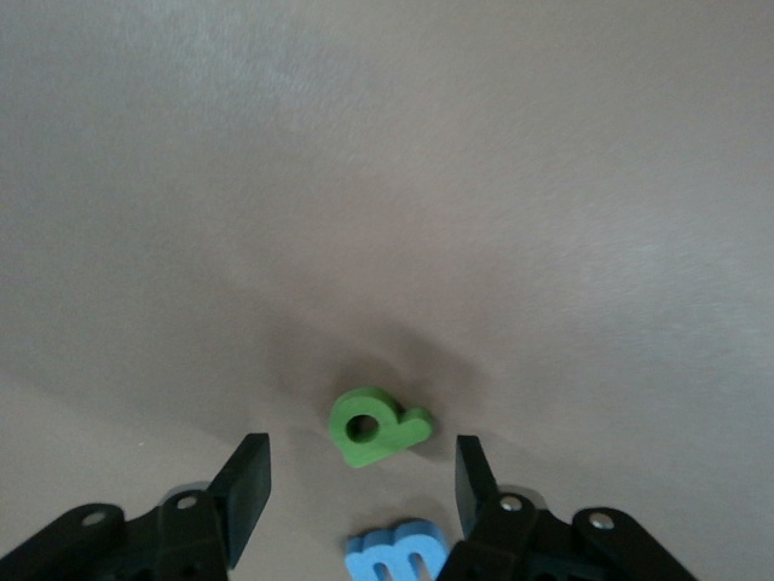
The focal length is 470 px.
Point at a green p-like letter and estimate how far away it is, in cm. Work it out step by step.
Position in the image: (369, 426)
Edge pixels: (364, 387), (392, 453)
Apparent size = sqrt((392 - 364)^2 + (453 - 387)^2) = 72 px
Real size: about 2.5 cm
Distance = focal length * real size / apparent size = 470 * 2.5 / 72 = 16.3 cm
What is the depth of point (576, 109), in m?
0.140
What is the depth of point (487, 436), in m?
0.164
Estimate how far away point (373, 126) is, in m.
0.145
